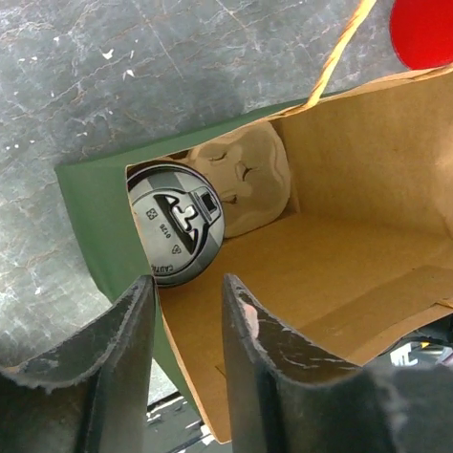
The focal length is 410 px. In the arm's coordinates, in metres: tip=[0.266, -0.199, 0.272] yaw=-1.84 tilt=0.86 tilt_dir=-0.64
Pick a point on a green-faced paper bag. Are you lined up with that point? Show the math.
Green-faced paper bag: pixel (409, 226)
Where the gripper would land if lowered straight down: (81, 225)
Error right in the picture ~ 0.205 m
Error up in the picture ~ 0.004 m
Picture right, in the arm's axes = (cos(yaw), sin(yaw)) = (cos(-1.84), sin(-1.84)) = (-0.266, -0.964)
Picture up, in the arm's axes = (-sin(yaw), cos(yaw)) = (0.964, -0.266)
Move = error right * picture right + error up * picture up = 0.205 * (-0.266, -0.964) + 0.004 * (0.964, -0.266) = (-0.051, -0.199) m
Target = tip + move = (0.266, -0.199) + (-0.051, -0.199) = (0.215, -0.398) m
Length of the move = sqrt((-0.051)**2 + (-0.199)**2) = 0.205 m
Lined up (within 0.02 m)? 0.205 >= 0.02, so no
